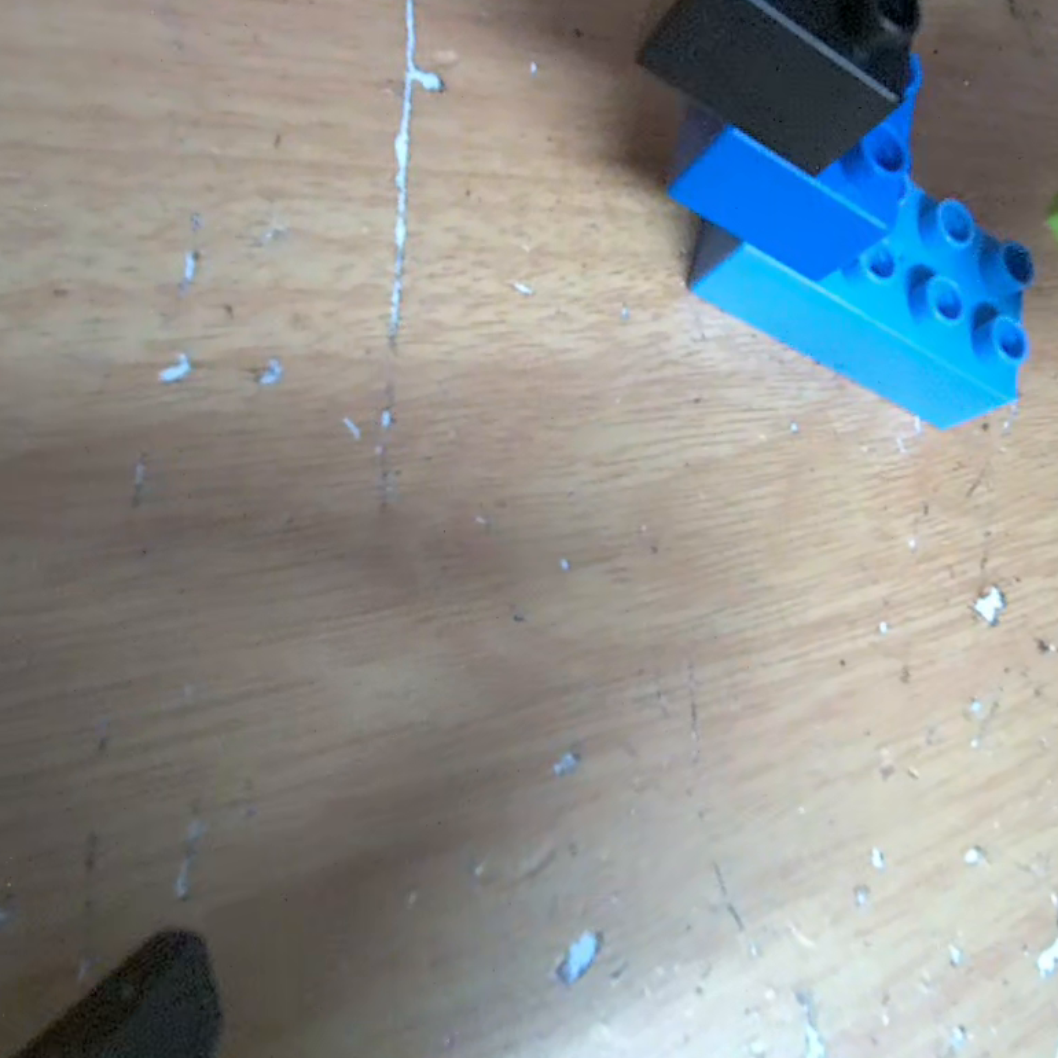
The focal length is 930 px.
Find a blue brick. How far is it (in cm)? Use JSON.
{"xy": [808, 217], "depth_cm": 14.5}
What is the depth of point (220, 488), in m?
0.125
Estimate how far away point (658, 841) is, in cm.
14.3
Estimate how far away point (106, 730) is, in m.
0.113
